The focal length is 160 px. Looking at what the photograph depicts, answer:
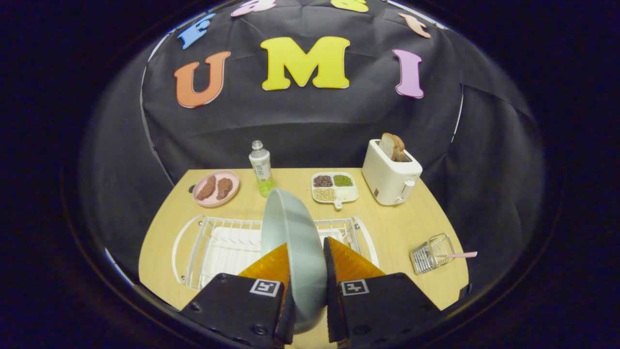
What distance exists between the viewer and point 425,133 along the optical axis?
2.188 feet

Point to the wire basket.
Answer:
(431, 253)

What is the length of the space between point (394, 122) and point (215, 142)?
2.887 ft

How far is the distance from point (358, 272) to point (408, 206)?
0.55 meters

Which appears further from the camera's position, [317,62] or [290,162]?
[290,162]

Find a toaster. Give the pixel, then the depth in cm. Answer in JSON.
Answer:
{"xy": [390, 174], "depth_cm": 43.4}

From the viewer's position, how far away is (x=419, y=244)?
36.1 cm

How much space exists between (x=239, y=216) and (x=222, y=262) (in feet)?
0.62

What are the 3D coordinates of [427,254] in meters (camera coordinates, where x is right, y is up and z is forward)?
(0.284, -0.220, 0.262)

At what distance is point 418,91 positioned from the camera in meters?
0.51

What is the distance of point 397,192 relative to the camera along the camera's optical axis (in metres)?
0.46

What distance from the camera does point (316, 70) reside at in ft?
1.54

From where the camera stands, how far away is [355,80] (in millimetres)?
504

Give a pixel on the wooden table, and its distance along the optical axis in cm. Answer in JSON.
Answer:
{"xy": [407, 228], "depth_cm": 42.2}

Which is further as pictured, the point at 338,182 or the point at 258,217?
the point at 338,182

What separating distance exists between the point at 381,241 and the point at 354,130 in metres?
0.54

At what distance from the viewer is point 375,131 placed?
66.9 centimetres

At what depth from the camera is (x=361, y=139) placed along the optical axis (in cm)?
69.5

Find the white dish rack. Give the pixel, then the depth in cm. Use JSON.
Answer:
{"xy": [218, 245], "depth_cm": 34.2}

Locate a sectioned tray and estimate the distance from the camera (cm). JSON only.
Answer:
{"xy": [335, 187], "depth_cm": 57.4}

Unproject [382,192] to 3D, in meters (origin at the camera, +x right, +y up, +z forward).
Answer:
(0.224, -0.055, 0.482)

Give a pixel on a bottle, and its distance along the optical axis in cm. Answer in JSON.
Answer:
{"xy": [260, 167], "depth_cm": 46.9}
